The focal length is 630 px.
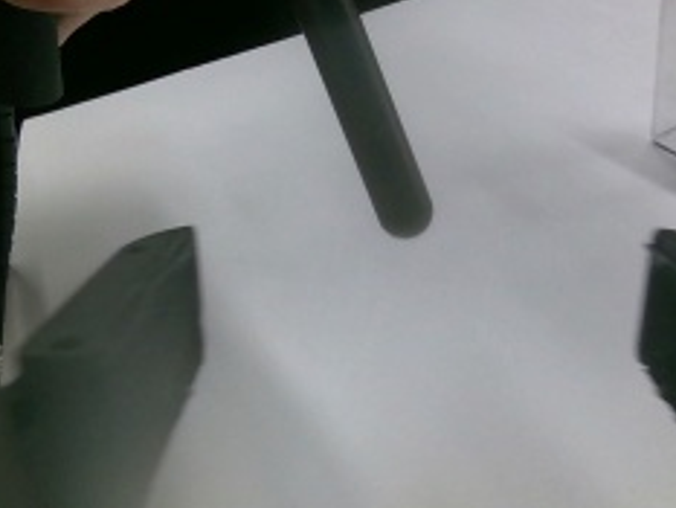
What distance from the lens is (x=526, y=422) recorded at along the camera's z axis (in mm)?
199

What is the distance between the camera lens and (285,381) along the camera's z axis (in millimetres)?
234

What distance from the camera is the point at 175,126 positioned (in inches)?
16.84

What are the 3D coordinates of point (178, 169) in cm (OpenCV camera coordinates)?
(-9.5, -5.1, 37.8)

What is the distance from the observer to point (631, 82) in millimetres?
347

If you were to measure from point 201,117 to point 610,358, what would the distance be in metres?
0.315

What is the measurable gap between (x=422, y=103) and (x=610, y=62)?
0.117 metres

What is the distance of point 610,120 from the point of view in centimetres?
32.2

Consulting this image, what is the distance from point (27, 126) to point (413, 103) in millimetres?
304

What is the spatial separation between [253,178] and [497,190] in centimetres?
13.5

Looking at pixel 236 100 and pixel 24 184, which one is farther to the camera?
pixel 236 100

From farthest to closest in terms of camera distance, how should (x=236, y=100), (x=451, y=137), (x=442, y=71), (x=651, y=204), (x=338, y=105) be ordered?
(x=236, y=100)
(x=442, y=71)
(x=451, y=137)
(x=651, y=204)
(x=338, y=105)

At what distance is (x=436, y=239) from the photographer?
10.93 inches

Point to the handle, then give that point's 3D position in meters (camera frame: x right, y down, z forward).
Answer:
(355, 65), at (0.003, -0.037, 0.121)

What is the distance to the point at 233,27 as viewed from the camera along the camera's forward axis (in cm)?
82.3

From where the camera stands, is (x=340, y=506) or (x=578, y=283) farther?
(x=578, y=283)

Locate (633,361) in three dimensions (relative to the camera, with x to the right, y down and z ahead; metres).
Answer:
(0.099, 0.036, 0.207)

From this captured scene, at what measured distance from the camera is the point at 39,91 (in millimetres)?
208
